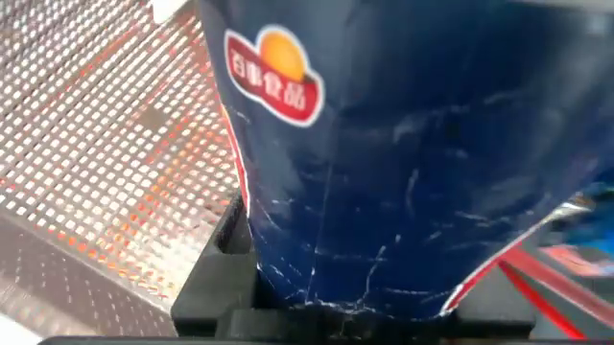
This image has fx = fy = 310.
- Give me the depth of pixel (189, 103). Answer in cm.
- approx. 33.5 centimeters
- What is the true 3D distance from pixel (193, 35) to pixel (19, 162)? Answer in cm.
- approx. 20.9 centimeters
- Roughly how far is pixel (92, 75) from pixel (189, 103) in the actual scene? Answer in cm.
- approx. 10.2 centimeters
